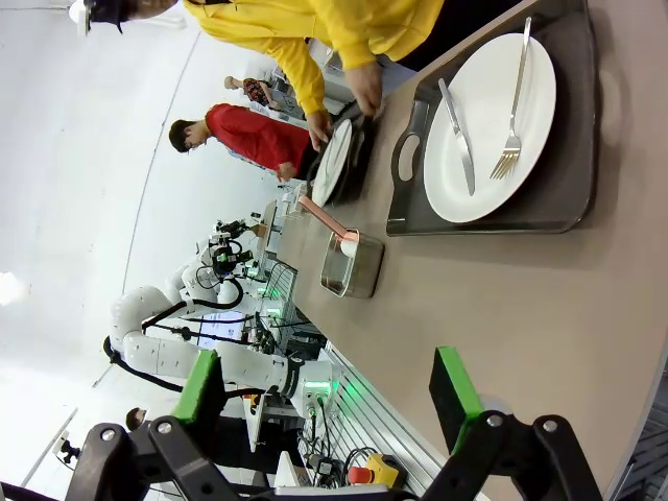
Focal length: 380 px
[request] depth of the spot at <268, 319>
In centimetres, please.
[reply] 230.5 centimetres
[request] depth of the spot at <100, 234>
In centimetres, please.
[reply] 439.2 centimetres
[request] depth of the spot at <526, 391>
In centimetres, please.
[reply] 30.1 centimetres
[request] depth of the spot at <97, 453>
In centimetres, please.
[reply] 7.6 centimetres
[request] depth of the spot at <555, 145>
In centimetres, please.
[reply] 32.6 centimetres
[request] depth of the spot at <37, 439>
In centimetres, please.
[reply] 262.9 centimetres
